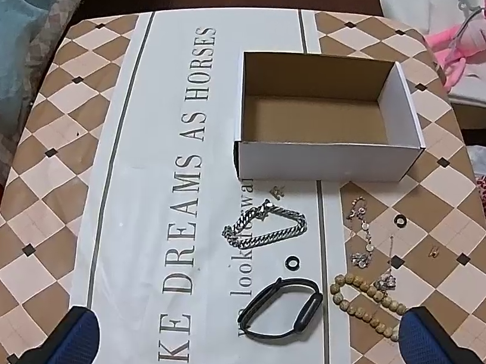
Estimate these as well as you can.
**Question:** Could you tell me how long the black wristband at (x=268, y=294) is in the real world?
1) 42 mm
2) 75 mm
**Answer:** 2)

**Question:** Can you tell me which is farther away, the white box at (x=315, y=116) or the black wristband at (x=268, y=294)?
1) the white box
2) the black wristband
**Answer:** 1)

